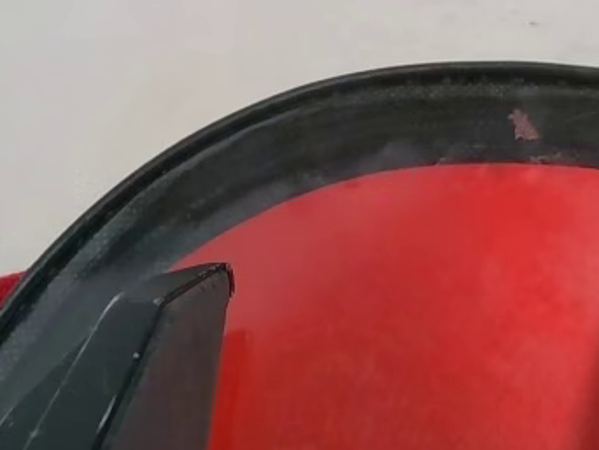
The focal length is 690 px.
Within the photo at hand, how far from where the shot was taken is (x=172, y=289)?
3.40 inches

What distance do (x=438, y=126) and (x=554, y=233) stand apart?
33 millimetres

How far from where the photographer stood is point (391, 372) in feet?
0.35

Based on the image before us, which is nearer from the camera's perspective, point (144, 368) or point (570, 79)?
point (144, 368)

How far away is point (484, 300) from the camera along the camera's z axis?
10.9 cm

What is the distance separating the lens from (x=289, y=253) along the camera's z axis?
4.88 inches

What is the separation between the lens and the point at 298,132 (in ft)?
0.46

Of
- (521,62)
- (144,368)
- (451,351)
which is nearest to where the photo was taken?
(144,368)

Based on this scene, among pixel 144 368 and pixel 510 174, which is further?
pixel 510 174

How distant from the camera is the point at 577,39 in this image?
140 mm

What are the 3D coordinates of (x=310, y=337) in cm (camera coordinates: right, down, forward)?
(0.2, 1.8, 11.2)

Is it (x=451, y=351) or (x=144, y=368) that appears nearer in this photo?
(x=144, y=368)

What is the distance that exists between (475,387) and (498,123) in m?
0.05

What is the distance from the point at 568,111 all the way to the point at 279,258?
61mm

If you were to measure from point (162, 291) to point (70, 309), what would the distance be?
0.04 metres

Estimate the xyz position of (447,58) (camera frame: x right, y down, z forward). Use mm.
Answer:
(34, -38, 155)

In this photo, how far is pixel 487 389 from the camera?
10.1cm

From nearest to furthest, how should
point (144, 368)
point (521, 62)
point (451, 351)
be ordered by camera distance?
point (144, 368) → point (451, 351) → point (521, 62)

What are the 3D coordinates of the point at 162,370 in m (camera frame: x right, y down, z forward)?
(-0.014, 0.015, 0.075)

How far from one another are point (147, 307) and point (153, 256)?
2.04 inches

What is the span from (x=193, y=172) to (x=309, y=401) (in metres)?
0.05

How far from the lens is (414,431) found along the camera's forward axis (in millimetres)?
100

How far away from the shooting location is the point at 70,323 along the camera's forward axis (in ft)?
0.38
